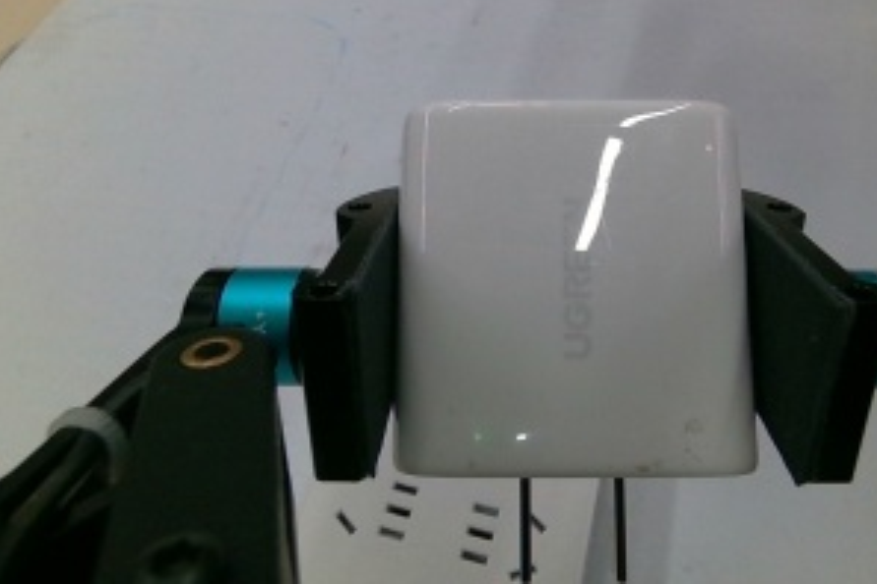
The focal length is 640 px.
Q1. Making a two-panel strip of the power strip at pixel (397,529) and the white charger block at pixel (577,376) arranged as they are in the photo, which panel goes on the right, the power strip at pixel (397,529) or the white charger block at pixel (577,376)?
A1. The white charger block.

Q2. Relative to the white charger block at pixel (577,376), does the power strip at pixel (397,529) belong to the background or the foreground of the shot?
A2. The background.

